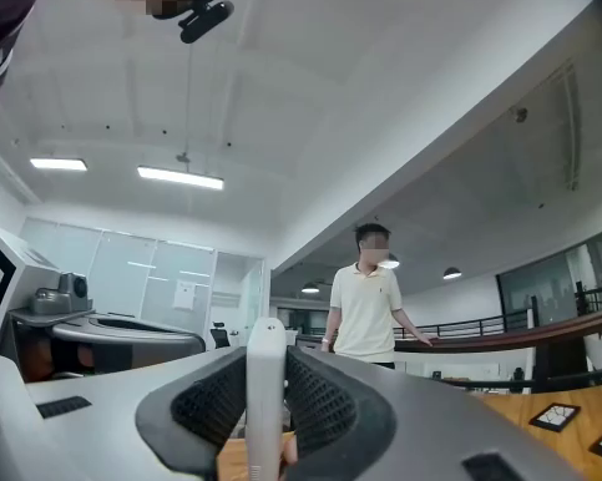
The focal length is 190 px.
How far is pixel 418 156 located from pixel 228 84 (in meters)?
2.430

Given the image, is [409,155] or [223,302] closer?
[409,155]

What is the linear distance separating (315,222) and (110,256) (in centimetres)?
377.5

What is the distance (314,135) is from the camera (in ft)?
9.434

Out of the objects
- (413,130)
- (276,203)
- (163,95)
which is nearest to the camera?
(413,130)

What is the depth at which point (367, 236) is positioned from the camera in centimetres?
123.6

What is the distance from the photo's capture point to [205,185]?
2.558 m

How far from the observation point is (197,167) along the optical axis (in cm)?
316.5

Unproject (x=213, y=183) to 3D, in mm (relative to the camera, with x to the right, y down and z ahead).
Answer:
(-1276, -869, 2560)

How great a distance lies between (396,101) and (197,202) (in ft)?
11.958

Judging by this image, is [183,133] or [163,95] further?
[183,133]

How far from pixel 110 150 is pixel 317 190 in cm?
401.2

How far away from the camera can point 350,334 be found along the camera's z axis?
112.0 cm

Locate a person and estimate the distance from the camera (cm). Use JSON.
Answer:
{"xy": [367, 302], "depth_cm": 115.2}

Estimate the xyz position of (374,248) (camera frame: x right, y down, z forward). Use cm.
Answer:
(47.5, 4.9, 120.9)

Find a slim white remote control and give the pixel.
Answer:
[266,413]

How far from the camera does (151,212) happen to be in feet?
9.813

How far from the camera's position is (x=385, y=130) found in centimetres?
160.4

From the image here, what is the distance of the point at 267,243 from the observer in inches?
153.15
